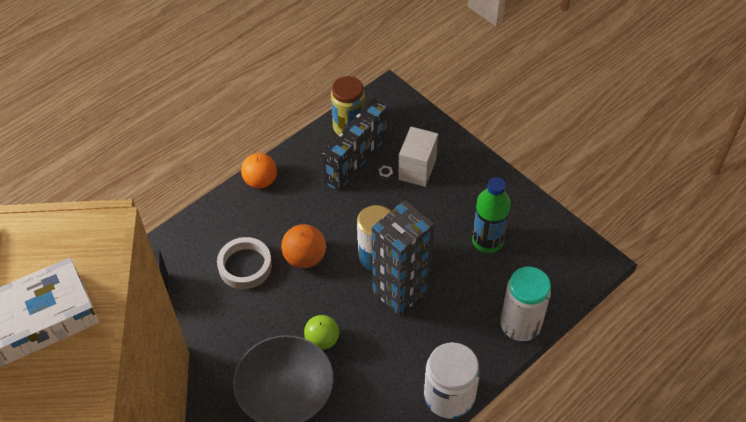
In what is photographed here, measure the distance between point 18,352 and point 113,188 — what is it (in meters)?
1.911

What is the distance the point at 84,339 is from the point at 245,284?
549 millimetres

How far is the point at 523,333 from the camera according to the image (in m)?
1.654

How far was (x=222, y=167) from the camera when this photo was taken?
308.1 cm

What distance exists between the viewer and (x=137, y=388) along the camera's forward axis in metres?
1.273

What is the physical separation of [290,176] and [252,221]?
127mm

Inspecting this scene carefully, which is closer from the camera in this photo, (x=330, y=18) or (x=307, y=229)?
(x=307, y=229)

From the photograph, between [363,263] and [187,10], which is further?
[187,10]

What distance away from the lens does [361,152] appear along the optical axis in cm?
187.4

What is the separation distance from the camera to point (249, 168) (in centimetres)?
183.7

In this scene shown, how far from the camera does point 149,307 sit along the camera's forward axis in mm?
1373

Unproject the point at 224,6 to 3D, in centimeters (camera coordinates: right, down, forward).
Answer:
(-53.7, -74.1, 351.0)

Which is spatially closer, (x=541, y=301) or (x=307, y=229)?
(x=541, y=301)

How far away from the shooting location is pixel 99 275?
125.8 cm

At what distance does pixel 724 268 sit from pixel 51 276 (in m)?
2.174

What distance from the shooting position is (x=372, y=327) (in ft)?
5.582

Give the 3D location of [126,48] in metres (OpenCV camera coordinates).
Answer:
(-0.864, -0.568, 3.391)
